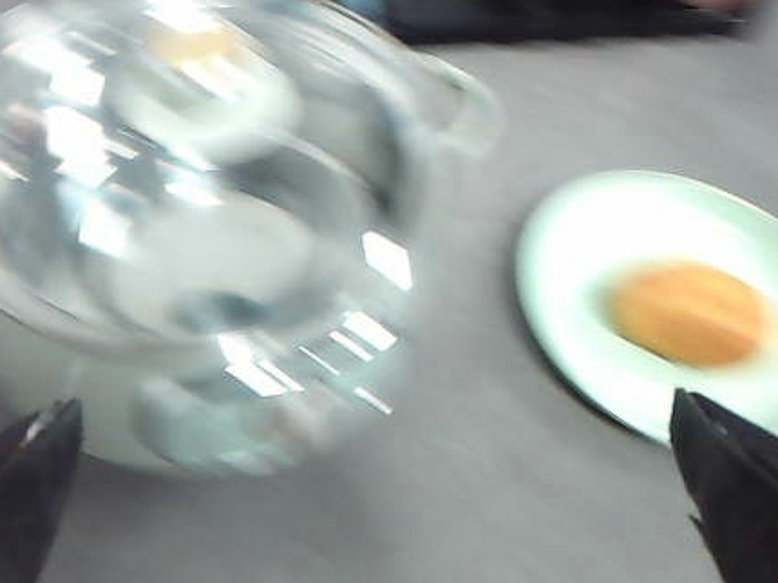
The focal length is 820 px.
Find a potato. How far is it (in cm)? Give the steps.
Location: (690, 315)
Endpoints: (670, 361), (712, 266)
Span in pixels = √((712 - 670)² + (361 - 266)²) = 104 px
True span ≈ 6.2 cm
Distance = focal length × true span / span in pixels = 820 × 6.2 / 104 = 48.9 cm
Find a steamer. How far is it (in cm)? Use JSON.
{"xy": [176, 214], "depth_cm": 49.4}
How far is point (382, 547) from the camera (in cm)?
42.0
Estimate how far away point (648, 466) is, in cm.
46.5
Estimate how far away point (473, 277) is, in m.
0.531
